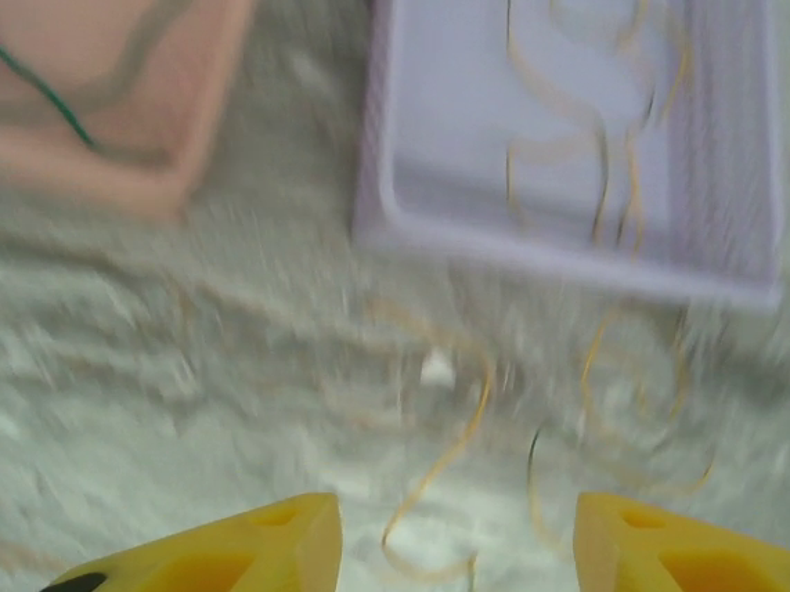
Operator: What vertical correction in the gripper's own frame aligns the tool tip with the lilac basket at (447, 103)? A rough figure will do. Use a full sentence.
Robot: The up/down move of the end effector in its own frame that lines it up with the lilac basket at (447, 103) is 2 in up.
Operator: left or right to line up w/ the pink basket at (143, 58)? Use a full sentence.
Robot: Horizontally, the pink basket at (143, 58) is offset from the gripper to the left.
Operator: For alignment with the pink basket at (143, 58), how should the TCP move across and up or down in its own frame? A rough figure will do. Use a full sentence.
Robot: In gripper coordinates, pointing the fingers straight at the pink basket at (143, 58) calls for a shift of 6 in left and 3 in up.
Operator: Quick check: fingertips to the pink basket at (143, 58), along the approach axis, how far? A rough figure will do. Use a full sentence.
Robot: The along-axis distance from the fingertips to the pink basket at (143, 58) works out to 9 in.
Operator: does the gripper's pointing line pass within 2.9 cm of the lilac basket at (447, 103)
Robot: no
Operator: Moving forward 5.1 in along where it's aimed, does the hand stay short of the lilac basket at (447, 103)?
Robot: yes
